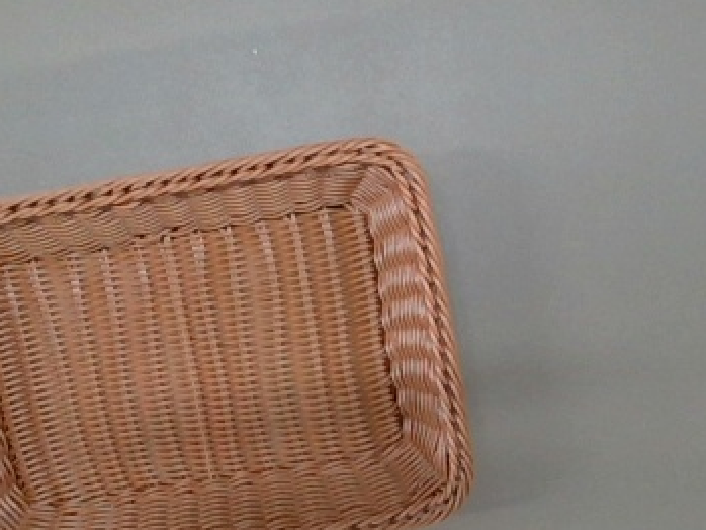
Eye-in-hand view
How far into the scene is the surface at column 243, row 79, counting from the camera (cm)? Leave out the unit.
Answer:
52.9
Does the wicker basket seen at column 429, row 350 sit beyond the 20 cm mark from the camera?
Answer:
yes
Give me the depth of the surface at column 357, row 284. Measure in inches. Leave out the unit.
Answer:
21.2
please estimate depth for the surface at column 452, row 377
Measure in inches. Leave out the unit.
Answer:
19.0
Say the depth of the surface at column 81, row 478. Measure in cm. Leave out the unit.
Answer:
53.3
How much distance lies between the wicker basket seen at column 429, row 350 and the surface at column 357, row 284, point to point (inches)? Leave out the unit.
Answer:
3.1
